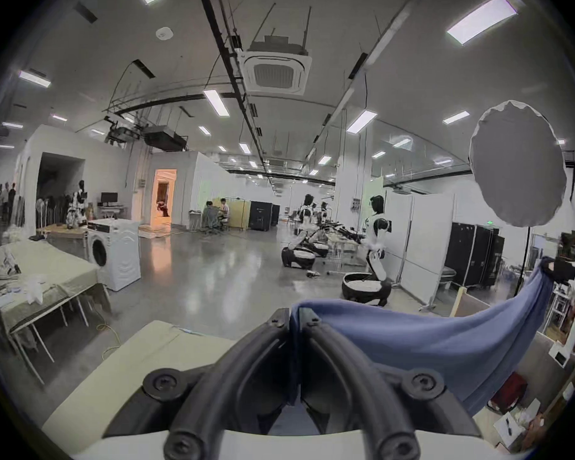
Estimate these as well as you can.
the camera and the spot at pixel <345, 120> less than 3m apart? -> no
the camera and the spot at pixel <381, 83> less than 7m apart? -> yes
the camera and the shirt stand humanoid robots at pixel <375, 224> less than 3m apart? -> yes
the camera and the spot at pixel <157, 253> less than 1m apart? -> no
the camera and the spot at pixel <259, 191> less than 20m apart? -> yes
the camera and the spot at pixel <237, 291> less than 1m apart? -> no
